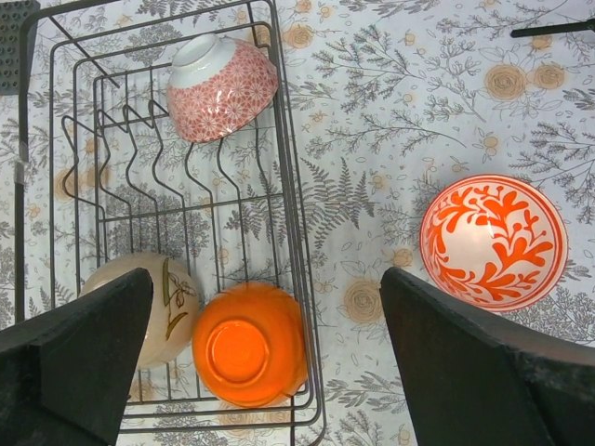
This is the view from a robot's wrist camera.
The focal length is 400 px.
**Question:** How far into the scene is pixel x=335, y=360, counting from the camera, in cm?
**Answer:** 39.8 cm.

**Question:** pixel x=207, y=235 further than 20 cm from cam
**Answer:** Yes.

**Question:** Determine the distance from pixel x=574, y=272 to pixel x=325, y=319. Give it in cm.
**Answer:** 23.4 cm.

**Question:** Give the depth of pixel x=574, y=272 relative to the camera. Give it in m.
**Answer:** 0.390 m.

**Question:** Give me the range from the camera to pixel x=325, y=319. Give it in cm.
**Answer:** 40.5 cm.

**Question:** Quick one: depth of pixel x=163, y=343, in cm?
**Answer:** 35.0 cm.

